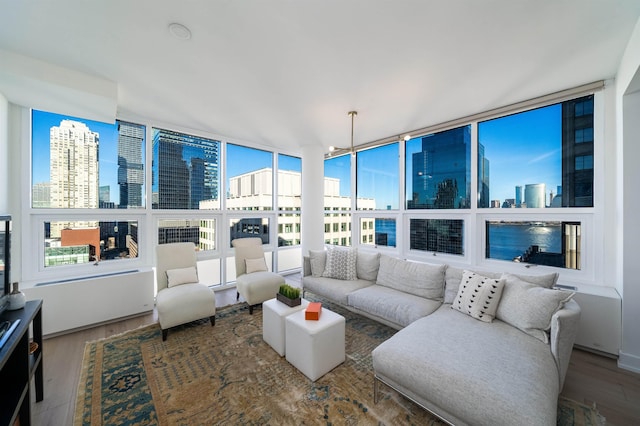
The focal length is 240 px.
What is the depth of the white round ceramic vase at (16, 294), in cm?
175.8
